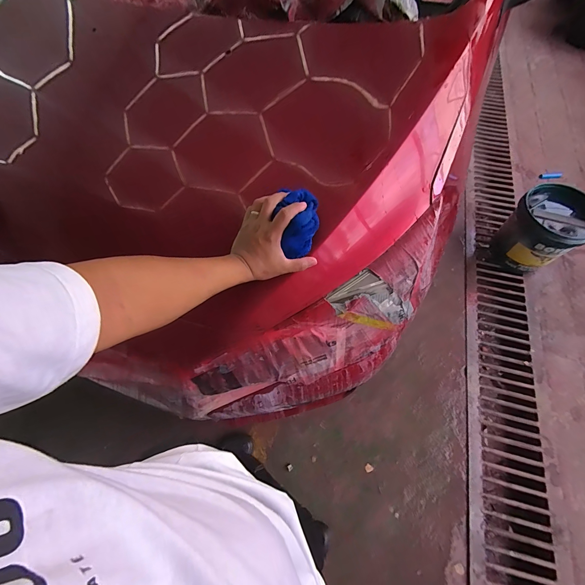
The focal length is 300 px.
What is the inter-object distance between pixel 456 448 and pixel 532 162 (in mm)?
1899

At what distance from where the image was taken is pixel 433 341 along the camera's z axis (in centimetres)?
138.0

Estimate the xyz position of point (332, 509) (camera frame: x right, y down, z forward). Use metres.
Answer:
(0.145, 0.782, 1.077)

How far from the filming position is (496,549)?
1.075 metres

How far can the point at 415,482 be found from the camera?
1121mm

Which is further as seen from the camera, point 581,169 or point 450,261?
point 581,169

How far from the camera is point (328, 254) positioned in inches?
22.71

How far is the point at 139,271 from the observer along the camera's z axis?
362 mm

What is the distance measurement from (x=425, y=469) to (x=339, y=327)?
0.919 m

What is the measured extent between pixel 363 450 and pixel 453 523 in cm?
37.8

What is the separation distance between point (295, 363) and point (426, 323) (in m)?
1.004

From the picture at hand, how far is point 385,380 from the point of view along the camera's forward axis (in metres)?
1.303

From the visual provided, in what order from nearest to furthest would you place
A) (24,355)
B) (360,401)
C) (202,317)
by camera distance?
(24,355), (202,317), (360,401)

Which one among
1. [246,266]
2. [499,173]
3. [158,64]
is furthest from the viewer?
[499,173]

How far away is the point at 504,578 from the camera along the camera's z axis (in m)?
1.035

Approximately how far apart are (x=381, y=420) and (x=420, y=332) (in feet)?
1.440

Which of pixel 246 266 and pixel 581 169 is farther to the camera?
pixel 581 169

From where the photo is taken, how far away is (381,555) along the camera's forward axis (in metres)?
1.034

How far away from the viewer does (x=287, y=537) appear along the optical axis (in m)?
0.381

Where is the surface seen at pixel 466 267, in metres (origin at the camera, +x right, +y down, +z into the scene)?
(0.904, -0.129, 1.552)

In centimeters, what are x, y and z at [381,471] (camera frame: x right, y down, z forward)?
(34.0, 68.0, 113.8)

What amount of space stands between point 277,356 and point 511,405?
1247 mm

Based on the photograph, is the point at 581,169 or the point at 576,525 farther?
the point at 581,169
